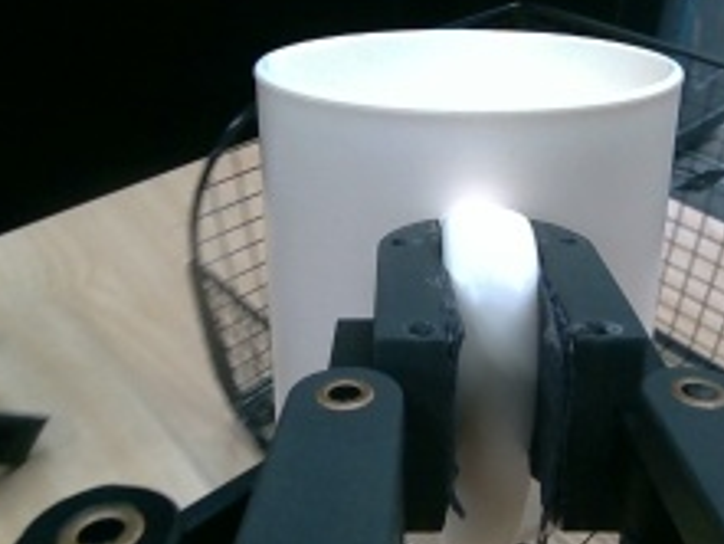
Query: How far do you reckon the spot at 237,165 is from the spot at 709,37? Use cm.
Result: Approximately 147.5 cm.
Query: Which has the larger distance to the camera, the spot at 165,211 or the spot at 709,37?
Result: The spot at 709,37.
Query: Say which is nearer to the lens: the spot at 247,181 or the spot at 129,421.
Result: The spot at 129,421.
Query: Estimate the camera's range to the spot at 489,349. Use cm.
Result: Approximately 8.2 cm.
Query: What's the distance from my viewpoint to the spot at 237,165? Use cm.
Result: Approximately 57.0 cm.
